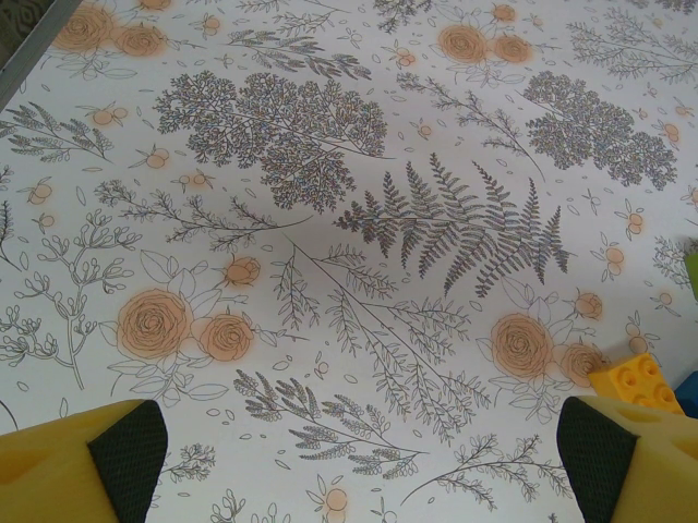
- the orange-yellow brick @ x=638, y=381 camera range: 240 millimetres
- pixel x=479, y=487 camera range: 230 millimetres
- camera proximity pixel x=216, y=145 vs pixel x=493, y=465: pixel x=493, y=465
